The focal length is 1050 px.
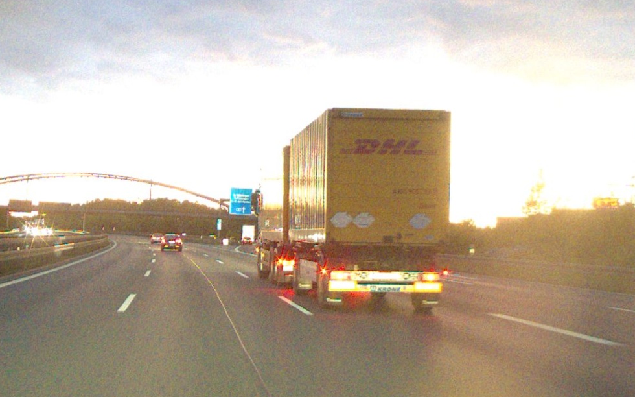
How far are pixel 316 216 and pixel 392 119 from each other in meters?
3.60

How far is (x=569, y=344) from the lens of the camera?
15.0 metres

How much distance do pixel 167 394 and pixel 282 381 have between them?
1557 mm

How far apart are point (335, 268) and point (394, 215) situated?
1.52m

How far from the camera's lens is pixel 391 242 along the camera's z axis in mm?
20273

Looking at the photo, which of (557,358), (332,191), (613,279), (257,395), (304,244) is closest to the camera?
(257,395)

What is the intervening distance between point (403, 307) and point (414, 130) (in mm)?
3795

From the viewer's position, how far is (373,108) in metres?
20.3

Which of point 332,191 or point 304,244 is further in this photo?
point 304,244

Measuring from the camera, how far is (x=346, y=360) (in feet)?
41.3

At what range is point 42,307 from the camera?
20381mm

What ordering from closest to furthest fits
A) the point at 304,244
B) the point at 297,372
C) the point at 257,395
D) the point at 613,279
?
the point at 257,395 < the point at 297,372 < the point at 304,244 < the point at 613,279

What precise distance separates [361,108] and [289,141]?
8933 millimetres

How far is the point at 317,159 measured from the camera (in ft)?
75.7

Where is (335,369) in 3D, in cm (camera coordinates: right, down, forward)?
(21, 186, 1200)

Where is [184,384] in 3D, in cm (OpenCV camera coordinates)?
(-134, 178, 1041)

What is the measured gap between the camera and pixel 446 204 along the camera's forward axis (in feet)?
67.3

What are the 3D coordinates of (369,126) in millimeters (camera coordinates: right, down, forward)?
(984, -1303, 20323)

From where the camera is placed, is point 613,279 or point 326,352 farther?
point 613,279

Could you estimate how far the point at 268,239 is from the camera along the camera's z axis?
3531cm

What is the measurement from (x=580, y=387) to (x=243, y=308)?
36.5ft

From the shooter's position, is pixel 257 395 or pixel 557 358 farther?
pixel 557 358

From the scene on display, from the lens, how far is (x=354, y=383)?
10825mm
